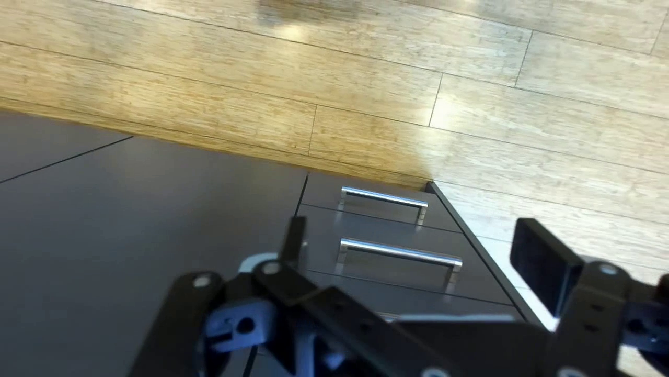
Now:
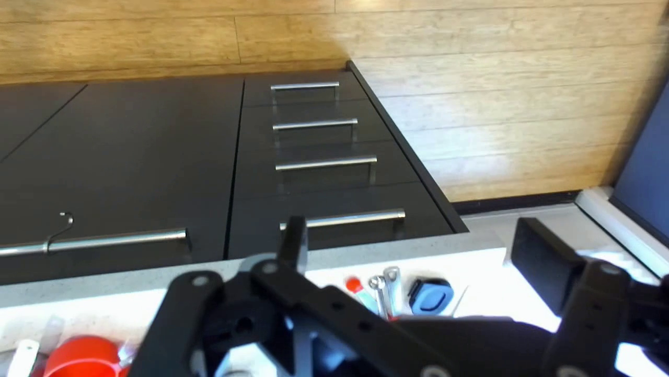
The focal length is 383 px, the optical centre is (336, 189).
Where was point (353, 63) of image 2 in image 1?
[436, 185]
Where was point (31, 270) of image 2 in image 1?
out of view
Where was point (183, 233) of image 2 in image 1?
out of view
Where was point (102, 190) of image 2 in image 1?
[59, 279]
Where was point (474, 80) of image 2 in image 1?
[575, 240]
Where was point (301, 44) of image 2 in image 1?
[381, 151]
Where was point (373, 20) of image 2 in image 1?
[470, 145]
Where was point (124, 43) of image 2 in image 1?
[190, 105]
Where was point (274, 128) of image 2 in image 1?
[340, 242]
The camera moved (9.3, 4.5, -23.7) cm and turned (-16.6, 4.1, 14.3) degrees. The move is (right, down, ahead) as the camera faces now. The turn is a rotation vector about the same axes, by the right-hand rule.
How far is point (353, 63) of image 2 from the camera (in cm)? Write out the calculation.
Same point in image 1: (436, 185)
Lens distortion: small
Without the rotation = (436, 185) rotated by (16.6, -4.1, -14.3) degrees = (394, 50)
Disparity in x = 394 - 353 = 41 px
Pixels from centre = 394 - 336 = 58 px
Depth = (focal length × move right - pixels from centre × move ahead) / disparity = (383 × 9.3 - 58 × (-23.7)) / 41 = (3561.9 - (-1374.6)) / 41 = 4936.5 / 41 = 120.4 cm
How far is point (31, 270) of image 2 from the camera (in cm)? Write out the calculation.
Same point in image 1: out of view, so can't triangulate
Depth ≈ 44.7 cm
